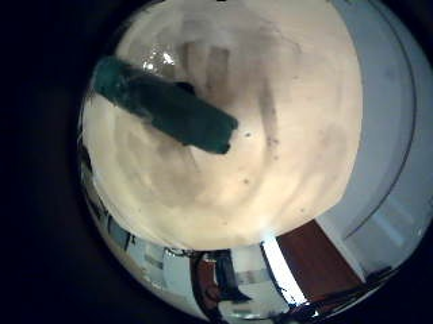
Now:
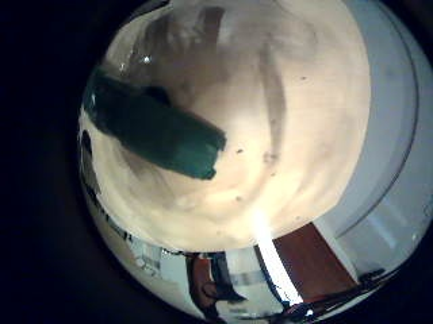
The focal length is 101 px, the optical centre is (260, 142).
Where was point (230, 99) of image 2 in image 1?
[243, 95]
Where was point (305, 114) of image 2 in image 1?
[299, 108]
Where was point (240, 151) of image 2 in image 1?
[248, 135]
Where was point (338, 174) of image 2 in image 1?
[338, 167]
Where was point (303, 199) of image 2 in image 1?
[305, 189]
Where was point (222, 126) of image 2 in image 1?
[237, 115]
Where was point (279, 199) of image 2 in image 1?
[282, 185]
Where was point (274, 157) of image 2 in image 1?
[276, 141]
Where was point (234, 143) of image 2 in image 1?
[245, 129]
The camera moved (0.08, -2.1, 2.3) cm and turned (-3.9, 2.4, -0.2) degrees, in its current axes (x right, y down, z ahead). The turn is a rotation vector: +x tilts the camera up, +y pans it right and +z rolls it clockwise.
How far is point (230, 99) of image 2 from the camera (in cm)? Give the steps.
In image 1: (243, 95)
Lens distortion: small
Without the rotation = (243, 95) rotated by (3.9, -2.4, 0.2) degrees = (238, 86)
Disparity in y = 86 - 99 = -13 px
Pixels from centre = 86 - 142 = -56 px
Depth = (focal length × move down - pixels from centre × move ahead) / disparity = (101 × (-2.1) - (-56) × 2.3) / (-13) = (-212.1 - (-128.8)) / (-13) = -83.3 / (-13) = 6.4 cm
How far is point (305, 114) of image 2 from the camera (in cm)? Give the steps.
In image 1: (299, 108)
Lens distortion: small
Without the rotation = (299, 108) rotated by (3.9, -2.4, 0.2) degrees = (295, 101)
Disparity in y = 101 - 114 = -13 px
Pixels from centre = 101 - 142 = -41 px
Depth = (focal length × move down - pixels from centre × move ahead) / disparity = (101 × (-2.1) - (-41) × 2.3) / (-13) = (-212.1 - (-94.3)) / (-13) = -117.8 / (-13) = 9.1 cm
